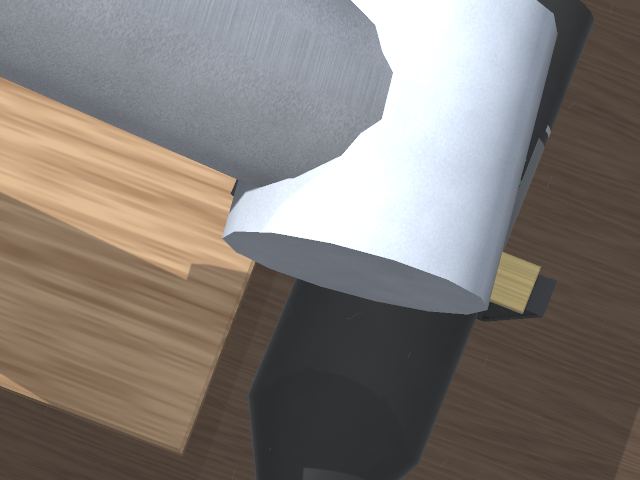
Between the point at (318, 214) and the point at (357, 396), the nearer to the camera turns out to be the point at (318, 214).
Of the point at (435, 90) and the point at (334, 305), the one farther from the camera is the point at (334, 305).
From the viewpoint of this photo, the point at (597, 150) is 1884 millimetres away.
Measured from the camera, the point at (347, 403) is 899 millimetres away.
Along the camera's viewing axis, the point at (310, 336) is 912 millimetres out.
